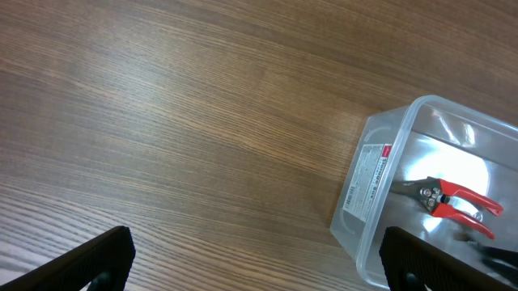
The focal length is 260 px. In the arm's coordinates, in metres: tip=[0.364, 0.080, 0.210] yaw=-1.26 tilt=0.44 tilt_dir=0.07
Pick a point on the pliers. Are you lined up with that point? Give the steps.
Pliers: at (430, 190)
Spot straight below the gripper: (238, 168)
Gap right in the picture ≈ 0.251 m
Gap up in the picture ≈ -0.029 m
Picture right, in the arm's axes = (cos(yaw), sin(yaw)) = (cos(-1.26), sin(-1.26)) = (0.306, -0.952)
Picture up, in the arm's axes = (-sin(yaw), cos(yaw)) = (0.952, 0.306)
Move = gap right × picture right + gap up × picture up = 0.251 × (0.306, -0.952) + (-0.029) × (0.952, 0.306) = (0.049, -0.248) m
Target = tip + move = (0.364, 0.080) + (0.049, -0.248) = (0.413, -0.168) m
Distance to move = √(0.049² + (-0.248)²) = 0.253 m
Lined up (within 0.02 m)? 0.253 ≥ 0.02, so no
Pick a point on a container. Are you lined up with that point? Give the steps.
Container: at (432, 138)
Spot straight below the gripper: (238, 168)
Gap right in the picture ≈ 0.260 m
Gap up in the picture ≈ 0.038 m
Picture right, in the arm's axes = (cos(yaw), sin(yaw)) = (cos(-1.26), sin(-1.26)) = (0.306, -0.952)
Picture up, in the arm's axes = (-sin(yaw), cos(yaw)) = (0.952, 0.306)
Move = gap right × picture right + gap up × picture up = 0.260 × (0.306, -0.952) + 0.038 × (0.952, 0.306) = (0.116, -0.236) m
Target = tip + move = (0.364, 0.080) + (0.116, -0.236) = (0.480, -0.156) m
Distance to move = √(0.116² + (-0.236)²) = 0.263 m
Lined up (within 0.02 m)? 0.263 ≥ 0.02, so no
